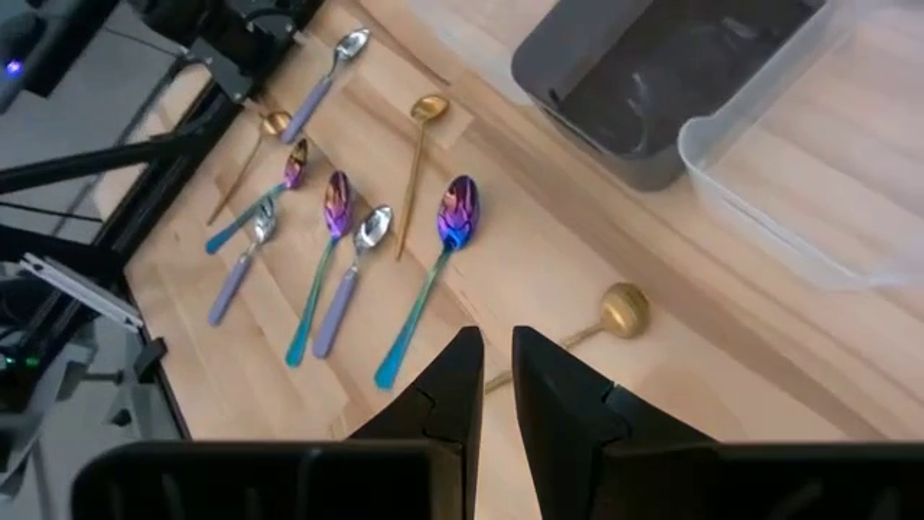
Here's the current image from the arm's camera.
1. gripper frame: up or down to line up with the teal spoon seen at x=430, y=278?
down
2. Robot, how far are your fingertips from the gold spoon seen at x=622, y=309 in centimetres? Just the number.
25
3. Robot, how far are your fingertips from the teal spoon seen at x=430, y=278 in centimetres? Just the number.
32
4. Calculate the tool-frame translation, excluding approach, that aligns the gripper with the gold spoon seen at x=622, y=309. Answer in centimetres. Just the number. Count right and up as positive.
[11, -9]
